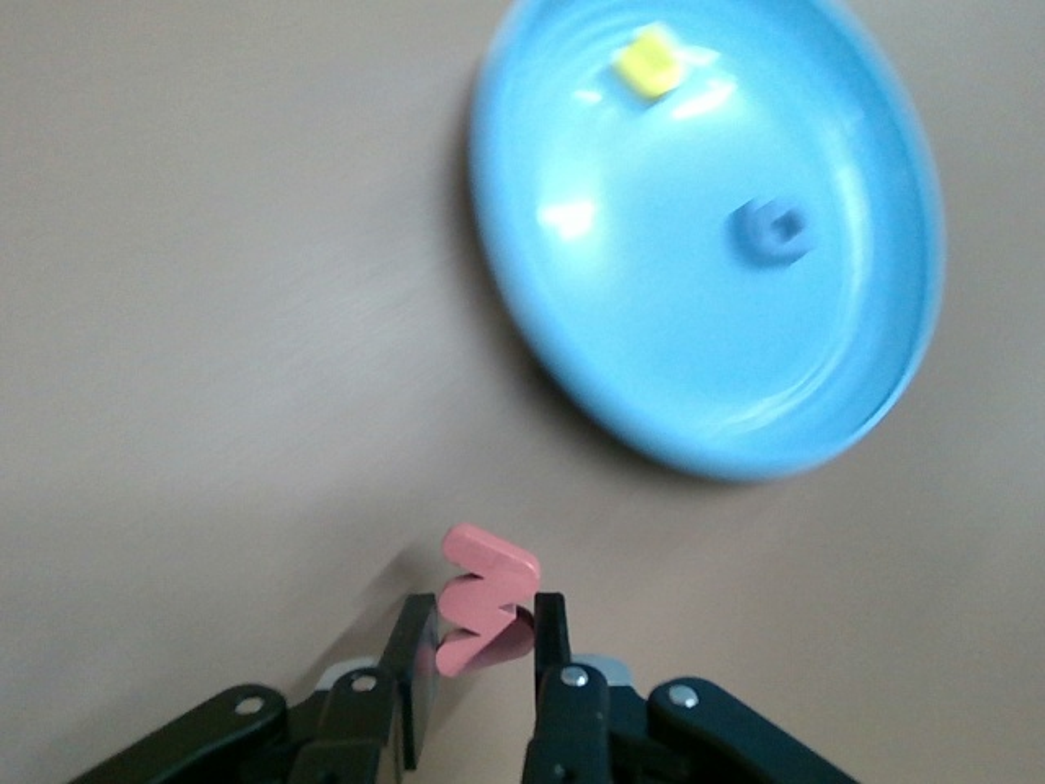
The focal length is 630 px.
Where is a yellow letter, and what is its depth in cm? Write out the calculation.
Position in the image: (649, 62)
Edges: (631, 44), (673, 86)
Apparent span = sqrt((673 - 631)^2 + (86 - 44)^2) = 59 px
True span ≈ 2.2 cm
Distance = focal length * true span / apparent span = 630 * 2.2 / 59 = 23.5 cm
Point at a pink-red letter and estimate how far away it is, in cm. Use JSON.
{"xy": [487, 593], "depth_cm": 14.5}
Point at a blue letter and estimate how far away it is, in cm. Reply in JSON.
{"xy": [771, 229], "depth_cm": 24.9}
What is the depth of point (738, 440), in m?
0.223
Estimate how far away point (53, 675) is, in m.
0.157
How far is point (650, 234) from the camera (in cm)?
23.3
